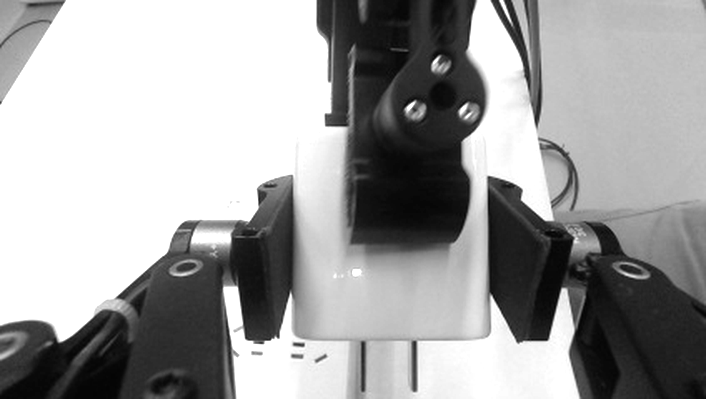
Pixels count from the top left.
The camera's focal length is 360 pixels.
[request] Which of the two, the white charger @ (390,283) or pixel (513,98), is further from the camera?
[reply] Pixel (513,98).
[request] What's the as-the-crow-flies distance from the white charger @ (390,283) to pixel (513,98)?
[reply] 261 mm.
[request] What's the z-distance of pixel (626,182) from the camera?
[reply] 980 mm.
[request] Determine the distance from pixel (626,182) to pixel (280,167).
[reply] 1055 mm.
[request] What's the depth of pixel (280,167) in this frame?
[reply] 303 mm.
